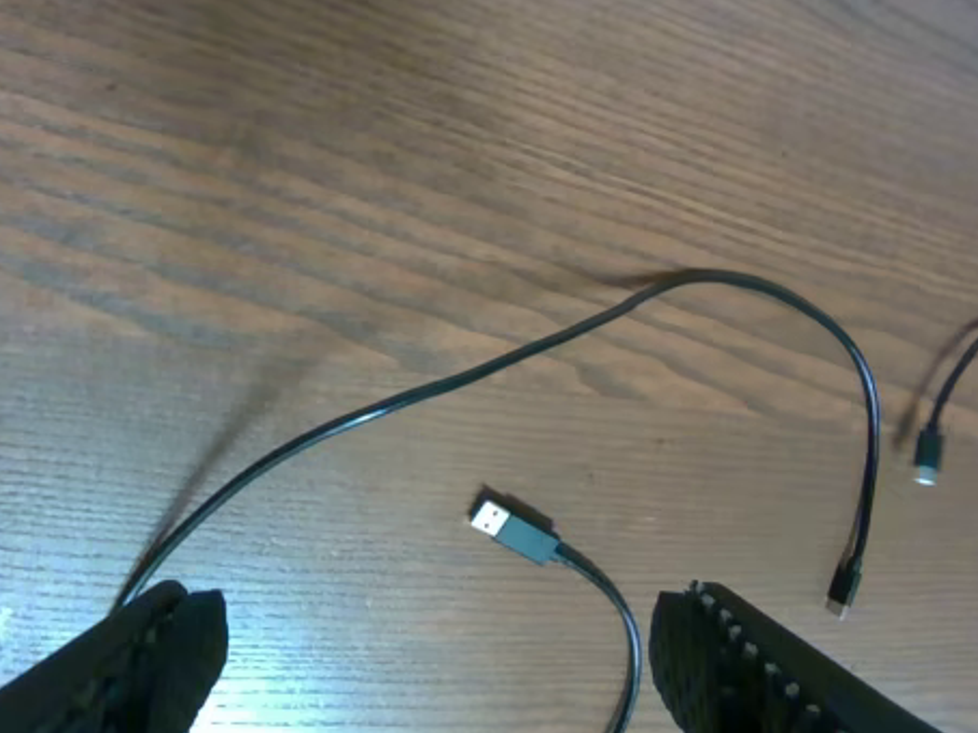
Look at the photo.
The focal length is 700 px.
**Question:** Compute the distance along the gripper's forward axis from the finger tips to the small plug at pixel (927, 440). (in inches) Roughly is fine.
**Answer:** In the pointing direction, the distance still to close between the jaws and the small plug at pixel (927, 440) is 10 in.

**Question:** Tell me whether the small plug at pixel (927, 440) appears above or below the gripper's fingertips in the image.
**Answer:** In the image, the small plug at pixel (927, 440) is above the gripper's fingertips.

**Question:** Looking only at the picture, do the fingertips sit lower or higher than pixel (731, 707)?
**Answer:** The fingertips are higher in the picture.

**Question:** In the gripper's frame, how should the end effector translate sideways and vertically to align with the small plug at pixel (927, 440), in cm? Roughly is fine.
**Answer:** In the tool frame, pointing the fingers straight at the small plug at pixel (927, 440) calls for a shift of 27 cm right and 13 cm down.

